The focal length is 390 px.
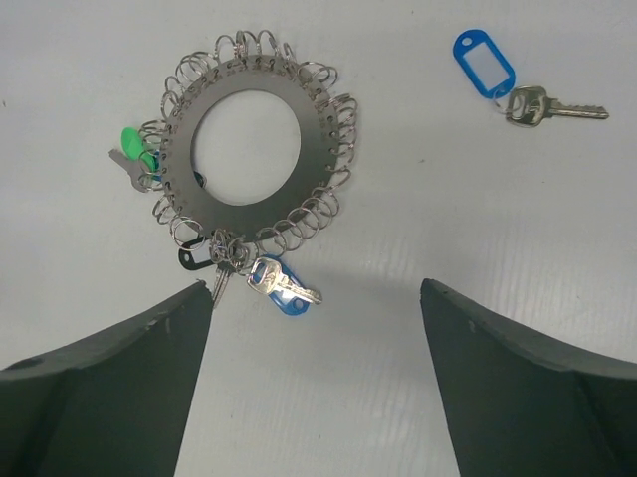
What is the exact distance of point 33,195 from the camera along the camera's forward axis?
33.9cm

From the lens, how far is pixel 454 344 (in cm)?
11.6

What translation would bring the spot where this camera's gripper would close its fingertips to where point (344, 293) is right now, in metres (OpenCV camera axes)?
(0.018, 0.015, 0.105)

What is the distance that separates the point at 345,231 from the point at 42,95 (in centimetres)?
30.5

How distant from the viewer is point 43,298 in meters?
0.328

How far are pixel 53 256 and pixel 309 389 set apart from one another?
246 millimetres

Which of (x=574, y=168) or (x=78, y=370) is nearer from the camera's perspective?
(x=78, y=370)

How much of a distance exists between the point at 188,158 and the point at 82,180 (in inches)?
4.25

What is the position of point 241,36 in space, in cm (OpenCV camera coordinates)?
(-5.7, -15.1, 28.0)

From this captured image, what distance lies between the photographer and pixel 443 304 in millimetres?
127

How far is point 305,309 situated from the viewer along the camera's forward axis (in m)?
0.261

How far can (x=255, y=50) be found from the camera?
28.7cm

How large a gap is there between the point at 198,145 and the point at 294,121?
0.255ft

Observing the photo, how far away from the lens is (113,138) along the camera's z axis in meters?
0.318

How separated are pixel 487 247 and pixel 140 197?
25.6cm

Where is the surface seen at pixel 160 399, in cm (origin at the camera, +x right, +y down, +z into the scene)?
(-4.2, 4.1, 10.1)

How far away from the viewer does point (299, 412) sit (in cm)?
25.8

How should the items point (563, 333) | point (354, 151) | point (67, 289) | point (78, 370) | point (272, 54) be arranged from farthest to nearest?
point (67, 289) > point (272, 54) > point (354, 151) > point (563, 333) > point (78, 370)

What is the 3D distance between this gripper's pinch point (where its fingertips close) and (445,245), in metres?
0.120

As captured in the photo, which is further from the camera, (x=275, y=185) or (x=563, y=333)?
(x=275, y=185)

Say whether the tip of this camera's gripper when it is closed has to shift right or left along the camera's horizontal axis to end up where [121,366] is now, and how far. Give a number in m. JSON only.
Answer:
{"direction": "left", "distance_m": 0.041}

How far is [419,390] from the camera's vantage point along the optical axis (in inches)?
9.32

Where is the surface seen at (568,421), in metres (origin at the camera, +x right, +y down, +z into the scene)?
(0.041, 0.029, 0.063)

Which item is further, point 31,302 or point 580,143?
point 31,302

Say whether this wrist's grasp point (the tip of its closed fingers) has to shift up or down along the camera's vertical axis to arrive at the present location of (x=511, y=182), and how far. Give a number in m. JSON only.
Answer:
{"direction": "up", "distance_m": 0.054}

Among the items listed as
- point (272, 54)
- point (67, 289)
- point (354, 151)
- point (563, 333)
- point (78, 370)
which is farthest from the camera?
point (67, 289)

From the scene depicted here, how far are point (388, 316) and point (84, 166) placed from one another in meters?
0.278
